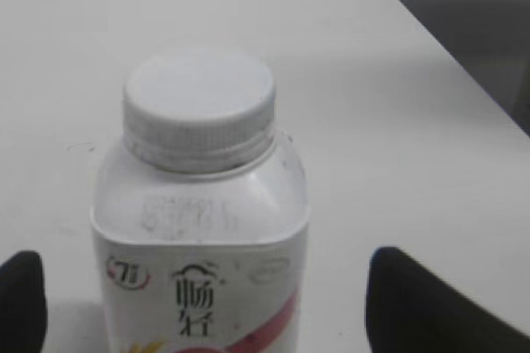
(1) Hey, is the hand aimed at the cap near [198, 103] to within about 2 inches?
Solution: Yes
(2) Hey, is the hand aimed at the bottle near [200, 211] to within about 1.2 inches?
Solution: Yes
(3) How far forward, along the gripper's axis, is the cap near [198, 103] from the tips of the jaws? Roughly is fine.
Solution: 2 centimeters
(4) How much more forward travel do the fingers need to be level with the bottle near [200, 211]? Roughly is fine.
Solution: 1 centimeter
